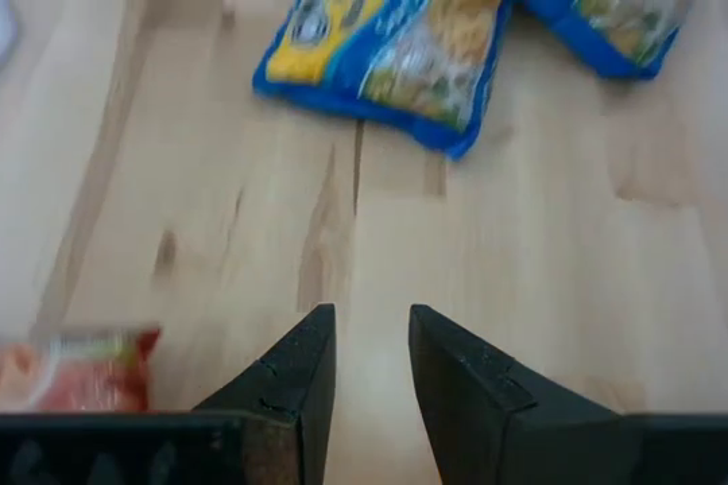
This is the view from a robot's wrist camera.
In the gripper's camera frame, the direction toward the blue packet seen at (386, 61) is up.
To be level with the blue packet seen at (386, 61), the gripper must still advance 13.6 cm.
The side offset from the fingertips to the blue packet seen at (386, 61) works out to 1.5 cm right.
